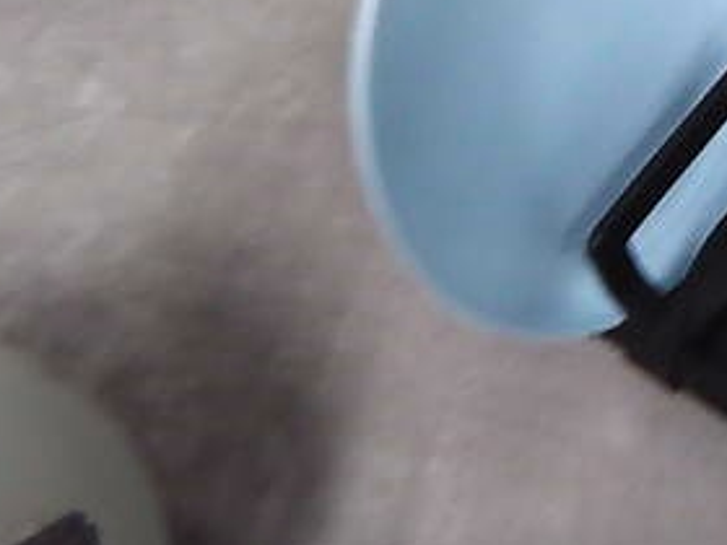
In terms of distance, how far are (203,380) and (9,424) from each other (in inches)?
5.29

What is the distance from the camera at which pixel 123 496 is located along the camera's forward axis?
447 millimetres

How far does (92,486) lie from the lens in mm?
430

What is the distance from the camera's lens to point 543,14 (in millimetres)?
400

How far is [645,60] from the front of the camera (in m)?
0.426

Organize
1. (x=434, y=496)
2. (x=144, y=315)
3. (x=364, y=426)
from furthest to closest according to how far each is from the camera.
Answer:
1. (x=144, y=315)
2. (x=364, y=426)
3. (x=434, y=496)

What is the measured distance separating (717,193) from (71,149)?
0.358m

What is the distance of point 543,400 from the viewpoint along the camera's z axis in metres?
0.459

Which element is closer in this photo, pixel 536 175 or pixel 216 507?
pixel 536 175

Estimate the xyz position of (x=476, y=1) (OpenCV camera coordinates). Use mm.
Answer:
(37, -89, 381)

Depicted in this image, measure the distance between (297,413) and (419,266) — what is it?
0.485 feet

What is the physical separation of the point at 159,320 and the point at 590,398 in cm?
21.5

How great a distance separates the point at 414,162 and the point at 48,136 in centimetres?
33.9

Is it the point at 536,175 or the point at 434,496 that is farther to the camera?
the point at 434,496

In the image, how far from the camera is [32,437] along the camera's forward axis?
0.415 metres

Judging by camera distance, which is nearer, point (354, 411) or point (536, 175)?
point (536, 175)

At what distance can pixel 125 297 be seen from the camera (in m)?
0.578

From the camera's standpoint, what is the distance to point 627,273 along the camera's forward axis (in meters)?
0.413

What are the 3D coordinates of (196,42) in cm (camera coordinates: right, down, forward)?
(-9.1, -12.6, 65.3)

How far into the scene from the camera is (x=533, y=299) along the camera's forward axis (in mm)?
421

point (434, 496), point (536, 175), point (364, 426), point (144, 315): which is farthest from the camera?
point (144, 315)

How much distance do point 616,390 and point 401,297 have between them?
0.359ft

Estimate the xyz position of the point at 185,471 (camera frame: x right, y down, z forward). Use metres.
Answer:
(-0.075, 0.085, 0.511)
